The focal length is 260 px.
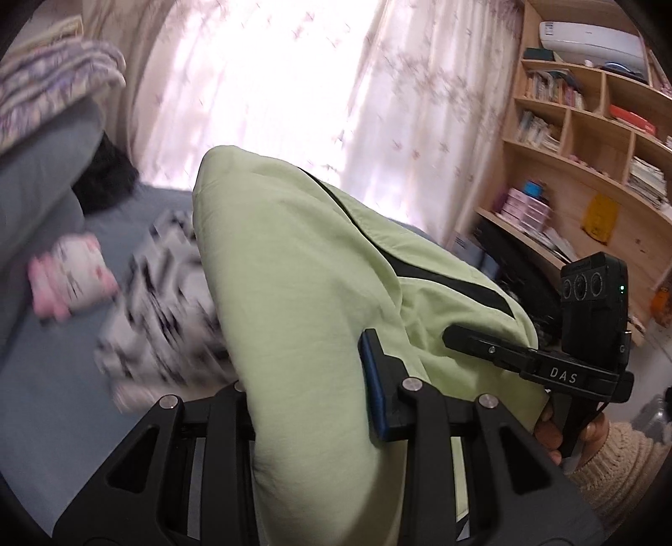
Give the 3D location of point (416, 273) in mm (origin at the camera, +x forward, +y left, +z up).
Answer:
(205, -69, -4)

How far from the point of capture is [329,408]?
0.243 ft

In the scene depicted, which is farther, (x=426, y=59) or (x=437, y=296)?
(x=426, y=59)

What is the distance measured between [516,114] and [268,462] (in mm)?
2146

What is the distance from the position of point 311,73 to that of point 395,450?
143.6 centimetres

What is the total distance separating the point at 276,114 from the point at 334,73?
37.8 cm

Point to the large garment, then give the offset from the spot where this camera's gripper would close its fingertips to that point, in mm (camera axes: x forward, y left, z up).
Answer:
[294, 294], offset (-35, 13, 25)

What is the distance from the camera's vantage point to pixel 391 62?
1.083m

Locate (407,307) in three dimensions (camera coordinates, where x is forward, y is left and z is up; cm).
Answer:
(17.9, -5.4, -2.7)

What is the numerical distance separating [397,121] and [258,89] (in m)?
0.763

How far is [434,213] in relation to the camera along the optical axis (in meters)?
1.545

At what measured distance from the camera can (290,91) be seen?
1068mm

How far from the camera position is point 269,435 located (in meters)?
0.064

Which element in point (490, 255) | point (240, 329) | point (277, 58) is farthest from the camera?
point (490, 255)

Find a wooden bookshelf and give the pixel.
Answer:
(588, 139)

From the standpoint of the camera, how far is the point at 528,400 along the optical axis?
6.01 inches

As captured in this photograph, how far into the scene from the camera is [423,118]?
1.261 meters

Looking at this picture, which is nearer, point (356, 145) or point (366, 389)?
point (366, 389)

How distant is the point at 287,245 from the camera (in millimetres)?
110
